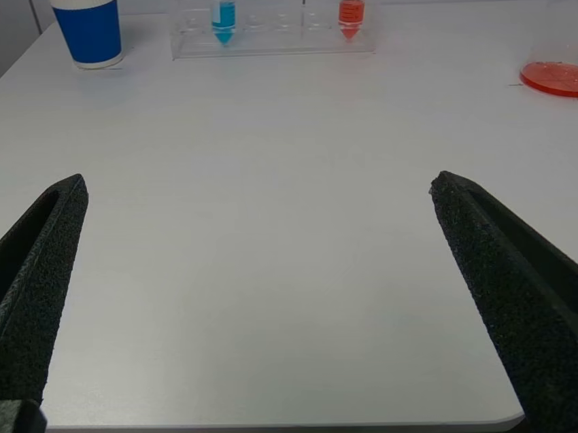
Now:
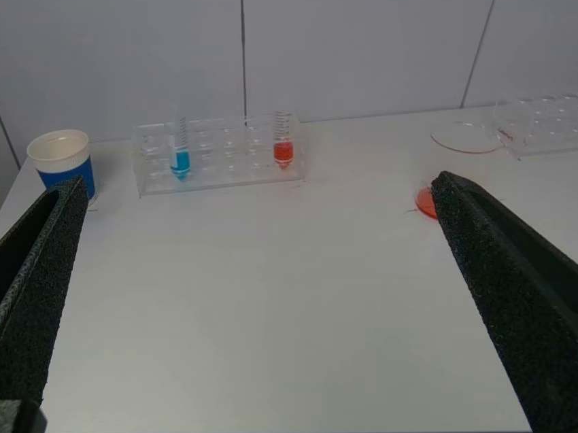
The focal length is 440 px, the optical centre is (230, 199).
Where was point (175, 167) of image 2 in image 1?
[217, 23]
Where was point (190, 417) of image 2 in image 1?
[212, 270]
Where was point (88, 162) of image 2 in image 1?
[113, 5]
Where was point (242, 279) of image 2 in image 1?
[292, 135]
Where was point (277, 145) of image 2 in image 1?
[344, 1]
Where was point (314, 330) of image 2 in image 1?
[385, 190]
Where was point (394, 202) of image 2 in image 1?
[490, 75]
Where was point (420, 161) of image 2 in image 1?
[524, 39]
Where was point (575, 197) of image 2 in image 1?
out of view
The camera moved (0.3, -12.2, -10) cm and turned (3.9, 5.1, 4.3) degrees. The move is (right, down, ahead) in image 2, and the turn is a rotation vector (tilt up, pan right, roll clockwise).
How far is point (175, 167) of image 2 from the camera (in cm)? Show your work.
Match in image 1: (217, 23)
Lens distortion: small
With the camera's turn undone = (217, 23) rotated by (-3.9, -5.1, -4.3) degrees = (167, 59)
Parallax in y = 59 - 167 = -108 px
Pixels from centre = 59 - 199 = -140 px
Depth = (focal length * move down - pixels from centre * move ahead) / parallax = (440 * (-12.2) - (-140) * (-10)) / (-108) = (-5368 - 1400) / (-108) = -6768 / (-108) = 62.7 cm
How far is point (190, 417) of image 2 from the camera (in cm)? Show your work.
Match in image 1: (212, 270)
Lens distortion: small
With the camera's turn undone = (212, 270) rotated by (-3.9, -5.1, -4.3) degrees = (179, 304)
Parallax in y = 304 - 417 = -113 px
Pixels from centre = 304 - 199 = 105 px
Depth = (focal length * move down - pixels from centre * move ahead) / parallax = (440 * (-12.2) - 105 * (-10)) / (-113) = (-5368 - (-1050)) / (-113) = -4318 / (-113) = 38.2 cm
